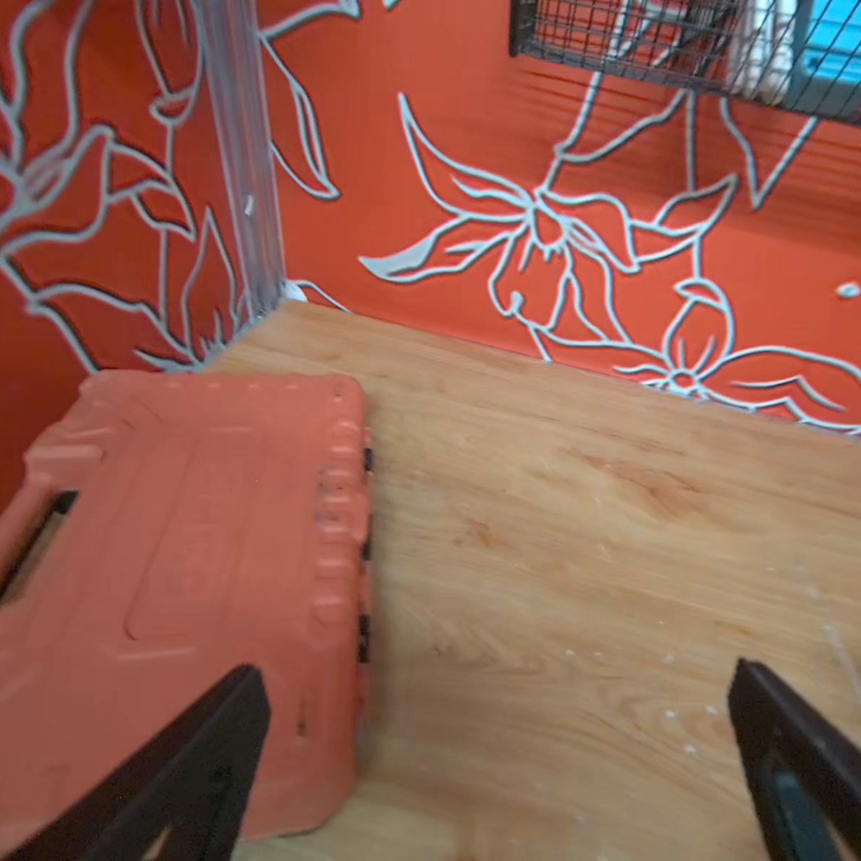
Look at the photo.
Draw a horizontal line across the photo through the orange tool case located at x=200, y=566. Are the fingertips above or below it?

In the photo, the fingertips are below the orange tool case located at x=200, y=566.

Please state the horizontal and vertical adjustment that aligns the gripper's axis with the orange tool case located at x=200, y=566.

The sideways and vertical offset from the gripper's axis to the orange tool case located at x=200, y=566 is 149mm to the left and 86mm down.

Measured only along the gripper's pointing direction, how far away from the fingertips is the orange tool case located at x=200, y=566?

Projected onto the approach axis, the distance from the fingertips to the orange tool case comes to 124mm.

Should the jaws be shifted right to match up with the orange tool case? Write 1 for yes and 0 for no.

0

